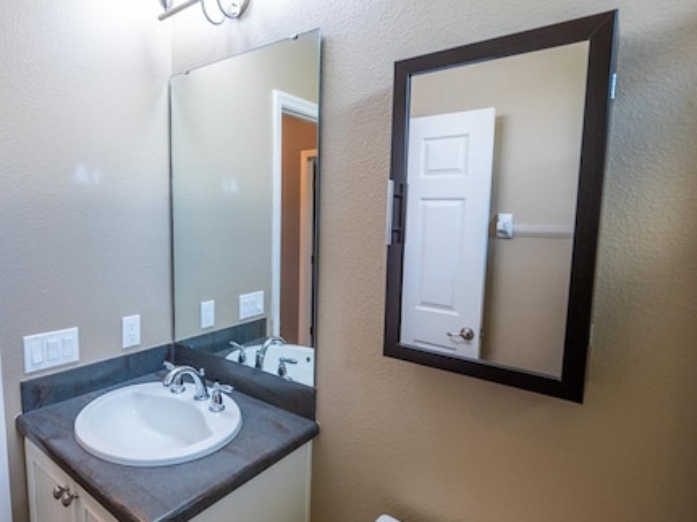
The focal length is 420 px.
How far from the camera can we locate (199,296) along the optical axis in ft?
5.09

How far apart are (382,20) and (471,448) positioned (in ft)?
3.56

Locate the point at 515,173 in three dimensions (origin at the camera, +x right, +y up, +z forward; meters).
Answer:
(0.34, 0.18, 0.94)

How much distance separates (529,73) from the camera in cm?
90

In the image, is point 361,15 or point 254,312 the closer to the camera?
point 361,15

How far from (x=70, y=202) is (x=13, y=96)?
33 centimetres

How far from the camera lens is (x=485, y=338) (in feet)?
3.24

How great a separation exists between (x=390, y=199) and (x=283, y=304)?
0.53 metres

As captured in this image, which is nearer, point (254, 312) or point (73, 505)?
point (73, 505)

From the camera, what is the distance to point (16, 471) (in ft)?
3.90

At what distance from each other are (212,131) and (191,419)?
0.98 m

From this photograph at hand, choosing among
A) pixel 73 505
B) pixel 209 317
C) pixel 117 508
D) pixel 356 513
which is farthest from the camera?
pixel 209 317

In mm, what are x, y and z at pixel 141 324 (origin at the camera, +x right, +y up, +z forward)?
(-785, -238, 1499)

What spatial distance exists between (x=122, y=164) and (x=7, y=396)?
82 cm

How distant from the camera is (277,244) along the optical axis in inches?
53.9

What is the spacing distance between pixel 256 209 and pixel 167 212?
1.33ft

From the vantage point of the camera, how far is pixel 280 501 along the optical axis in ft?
3.89

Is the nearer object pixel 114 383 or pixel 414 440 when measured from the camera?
pixel 414 440

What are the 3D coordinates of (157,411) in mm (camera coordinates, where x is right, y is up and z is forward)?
(-641, -502, 1333)

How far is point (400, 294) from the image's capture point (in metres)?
1.06

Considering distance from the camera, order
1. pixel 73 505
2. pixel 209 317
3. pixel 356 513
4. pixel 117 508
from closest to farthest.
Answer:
pixel 117 508
pixel 73 505
pixel 356 513
pixel 209 317

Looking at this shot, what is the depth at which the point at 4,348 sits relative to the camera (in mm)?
1129

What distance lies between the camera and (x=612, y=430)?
0.92 metres
